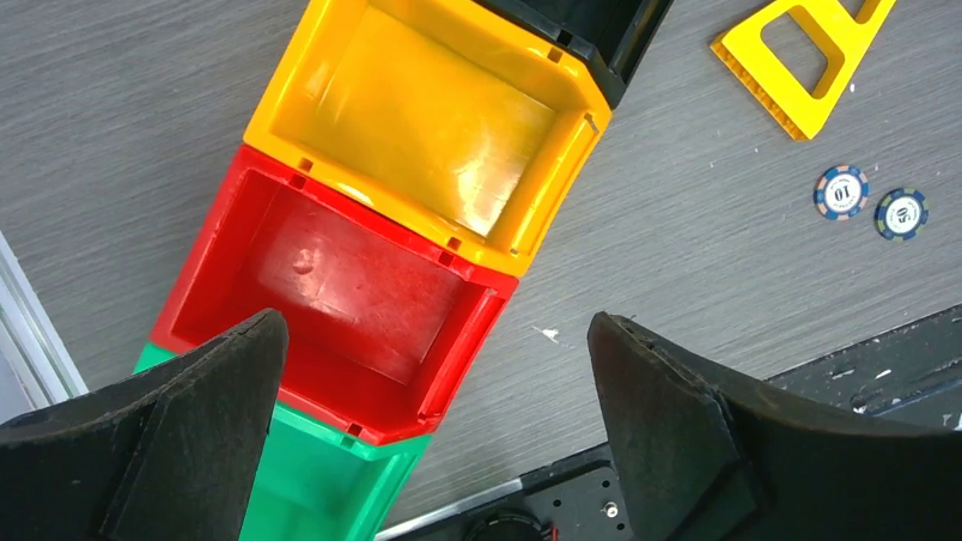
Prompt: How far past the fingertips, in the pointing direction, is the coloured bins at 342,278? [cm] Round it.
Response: 14 cm

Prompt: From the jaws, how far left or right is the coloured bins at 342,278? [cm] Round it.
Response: left 7 cm

